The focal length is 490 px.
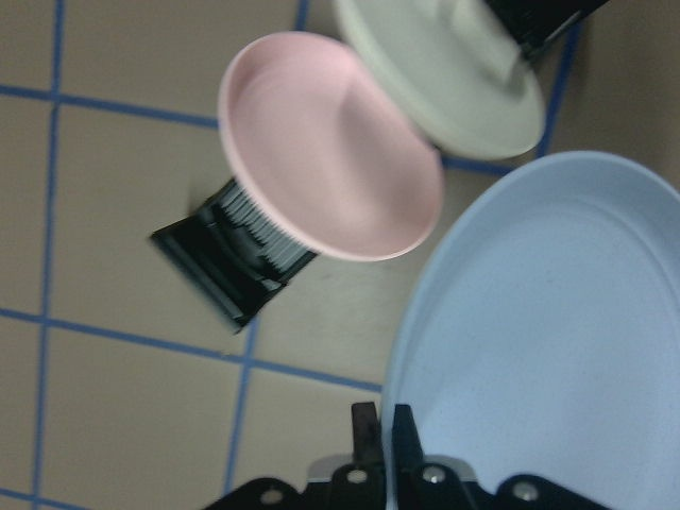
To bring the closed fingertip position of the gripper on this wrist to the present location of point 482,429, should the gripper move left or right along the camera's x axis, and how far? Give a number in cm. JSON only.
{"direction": "right", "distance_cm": 5.0}

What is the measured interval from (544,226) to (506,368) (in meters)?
0.065

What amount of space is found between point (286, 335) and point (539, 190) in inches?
14.59

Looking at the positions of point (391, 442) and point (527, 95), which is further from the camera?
point (527, 95)

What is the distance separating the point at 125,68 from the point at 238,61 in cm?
19.3

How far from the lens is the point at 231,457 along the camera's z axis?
0.569 metres

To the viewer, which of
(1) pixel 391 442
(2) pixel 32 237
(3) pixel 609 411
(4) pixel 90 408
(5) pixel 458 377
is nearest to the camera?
(1) pixel 391 442

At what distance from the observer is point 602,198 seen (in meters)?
0.215

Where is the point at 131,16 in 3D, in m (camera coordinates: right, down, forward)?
(-0.202, -0.230, 0.469)

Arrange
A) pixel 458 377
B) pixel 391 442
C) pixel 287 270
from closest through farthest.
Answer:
pixel 391 442 < pixel 458 377 < pixel 287 270

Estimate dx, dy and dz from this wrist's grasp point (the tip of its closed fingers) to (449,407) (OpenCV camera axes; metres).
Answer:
(0.034, 0.008, 0.053)

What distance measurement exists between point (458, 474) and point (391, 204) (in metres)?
0.310

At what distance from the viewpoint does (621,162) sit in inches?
7.89

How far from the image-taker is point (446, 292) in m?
0.206

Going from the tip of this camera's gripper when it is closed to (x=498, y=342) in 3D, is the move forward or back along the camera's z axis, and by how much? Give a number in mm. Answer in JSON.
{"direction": "forward", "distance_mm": 58}

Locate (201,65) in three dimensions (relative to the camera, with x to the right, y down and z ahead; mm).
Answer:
(-135, -184, 472)

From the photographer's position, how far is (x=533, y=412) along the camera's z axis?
0.226 meters

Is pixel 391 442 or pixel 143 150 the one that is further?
pixel 143 150

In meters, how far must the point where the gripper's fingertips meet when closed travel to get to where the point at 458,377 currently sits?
0.066

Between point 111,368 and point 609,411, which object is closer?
point 609,411

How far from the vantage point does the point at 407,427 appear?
140 mm

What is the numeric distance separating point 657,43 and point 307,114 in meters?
0.308

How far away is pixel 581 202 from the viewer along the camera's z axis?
21.6cm

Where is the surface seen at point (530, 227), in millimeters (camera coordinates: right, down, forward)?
(81, -13, 213)

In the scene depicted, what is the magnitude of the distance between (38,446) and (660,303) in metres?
0.669

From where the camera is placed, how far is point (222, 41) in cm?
46.5

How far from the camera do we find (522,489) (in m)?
0.104
